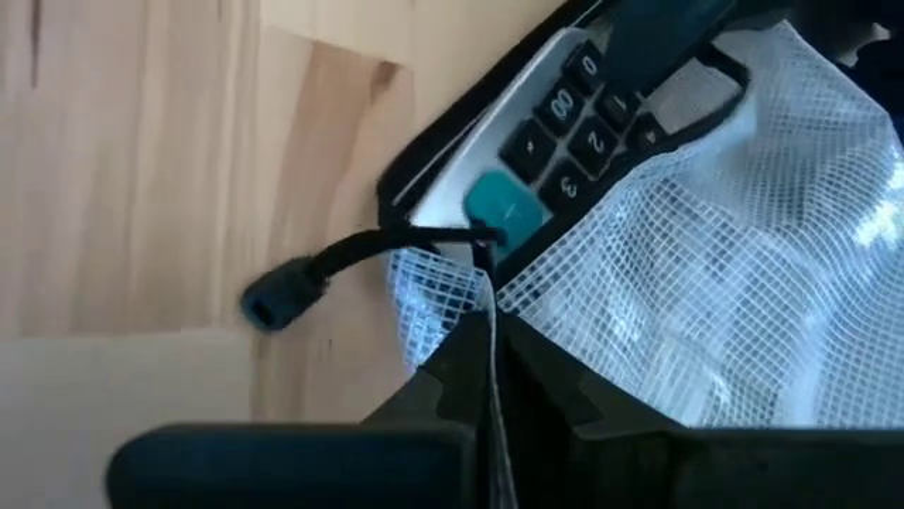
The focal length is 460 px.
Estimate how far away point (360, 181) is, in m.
0.118
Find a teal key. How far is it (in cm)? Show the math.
Position in the image: (503, 205)
Edges: (482, 177), (525, 241)
Apparent span = √((525 - 482)² + (241 - 177)²) = 77 px
True span ≈ 2.0 cm
Depth = focal length · true span / apparent span = 460 · 2.0 / 77 = 11.9 cm
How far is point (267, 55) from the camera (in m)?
0.107
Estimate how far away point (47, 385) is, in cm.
7.8
